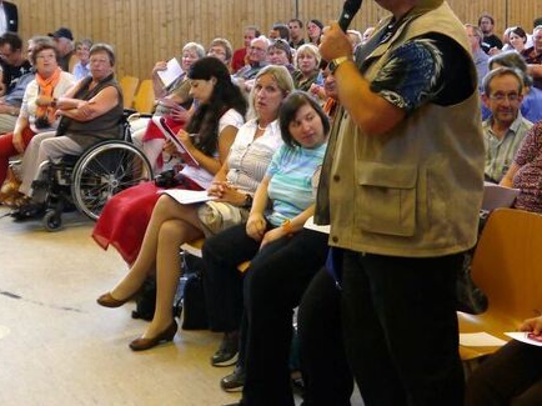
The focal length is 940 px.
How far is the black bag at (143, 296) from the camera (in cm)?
411.7
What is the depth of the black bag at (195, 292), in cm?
390.4
